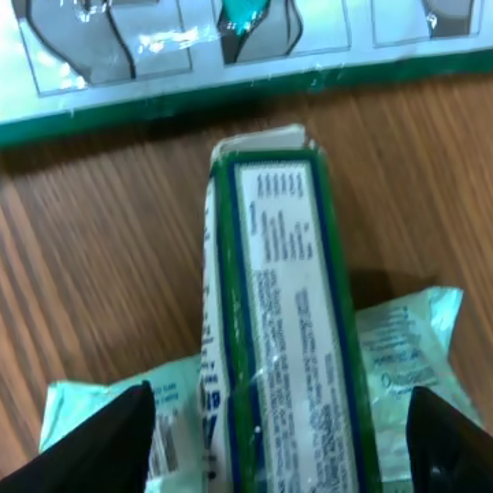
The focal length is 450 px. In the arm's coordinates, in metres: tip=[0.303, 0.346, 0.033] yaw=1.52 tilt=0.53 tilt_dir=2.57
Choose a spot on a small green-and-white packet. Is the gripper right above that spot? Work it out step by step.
Small green-and-white packet: at (278, 315)
Going straight down, the gripper lands at: (279, 408)
Gap right in the image ≈ -0.001 m
Gap up in the image ≈ 0.020 m
Image right, in the arm's axes = (cos(yaw), sin(yaw)) = (cos(1.52), sin(1.52)) = (0.051, 0.999)
Image up, in the arm's axes = (-sin(yaw), cos(yaw)) = (-0.999, 0.051)
Move = gap right · image right + gap up · image up = -0.001 · (0.051, 0.999) + 0.020 · (-0.999, 0.051) = (-0.020, 0.000) m
New position = tip + move = (0.303, 0.346) + (-0.020, 0.000) = (0.283, 0.346) m
Length of the move = √((-0.020)² + 0.000²) = 0.02000 m
Lined up (within 0.02 m)? 0.02000 ≥ 0.02, so no
